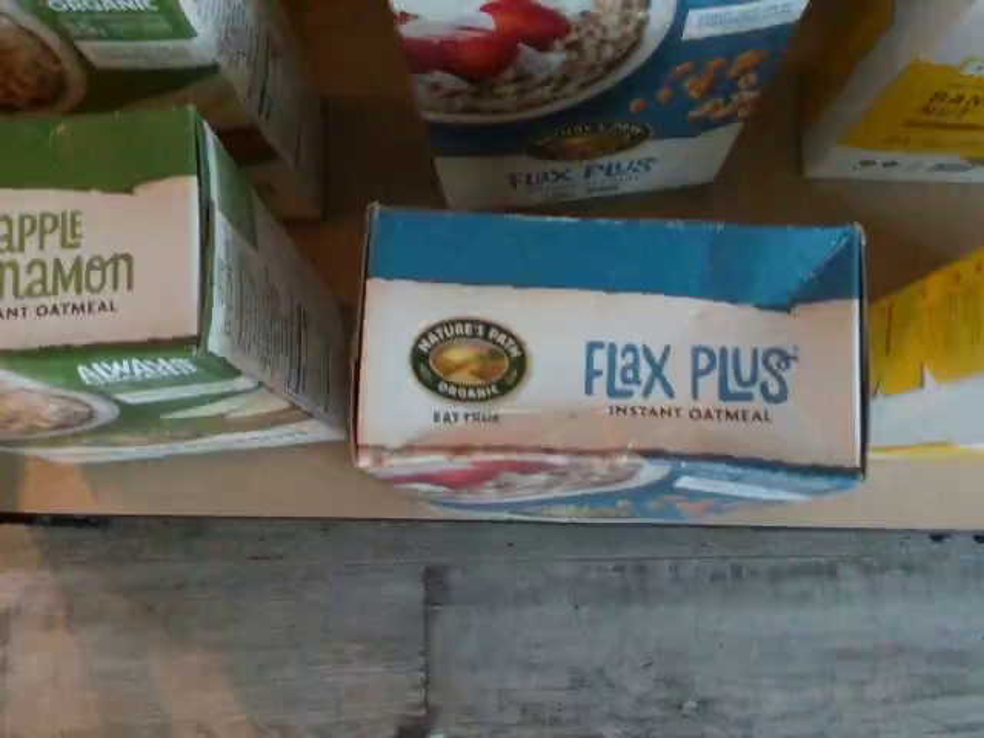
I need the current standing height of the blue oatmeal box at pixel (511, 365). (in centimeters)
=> 20.4 cm
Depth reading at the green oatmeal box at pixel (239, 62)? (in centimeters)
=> 31.6 cm
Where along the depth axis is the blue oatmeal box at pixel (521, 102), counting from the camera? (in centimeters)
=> 32.6 cm
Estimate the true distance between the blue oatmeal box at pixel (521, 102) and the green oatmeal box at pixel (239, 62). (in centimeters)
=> 9.7 cm
